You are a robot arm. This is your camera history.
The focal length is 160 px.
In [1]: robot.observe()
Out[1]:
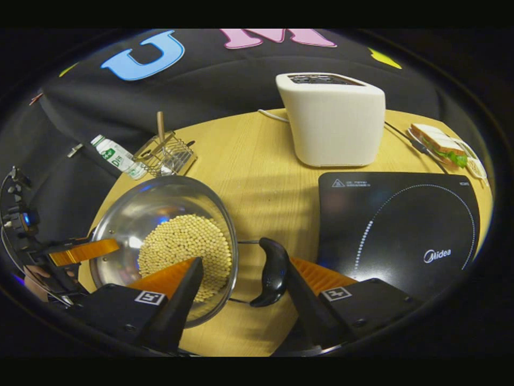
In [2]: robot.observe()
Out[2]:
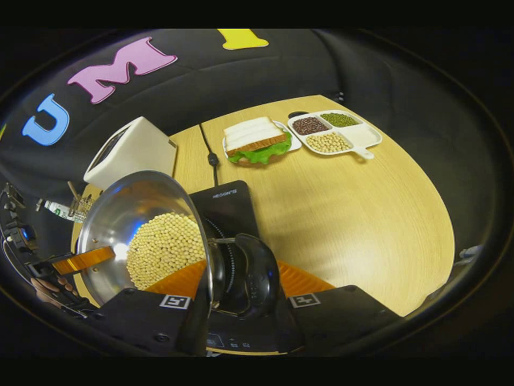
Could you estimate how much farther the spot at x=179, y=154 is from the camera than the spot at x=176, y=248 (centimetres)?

Roughly 17.9 centimeters farther from the camera.

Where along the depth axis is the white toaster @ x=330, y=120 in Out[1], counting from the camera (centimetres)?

That's 15.6 centimeters.

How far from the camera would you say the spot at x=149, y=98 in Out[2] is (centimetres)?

Its depth is about 40.3 centimeters.

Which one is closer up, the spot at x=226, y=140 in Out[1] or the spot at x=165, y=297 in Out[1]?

Should be the spot at x=165, y=297 in Out[1].

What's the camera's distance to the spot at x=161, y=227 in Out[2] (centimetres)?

Somewhere near 19.6 centimeters.

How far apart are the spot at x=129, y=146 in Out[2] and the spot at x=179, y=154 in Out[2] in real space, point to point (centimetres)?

The distance is about 16.3 centimeters.

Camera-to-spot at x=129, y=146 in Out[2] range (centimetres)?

19.6 centimeters from the camera.

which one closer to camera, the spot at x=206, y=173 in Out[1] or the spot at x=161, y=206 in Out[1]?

The spot at x=161, y=206 in Out[1].

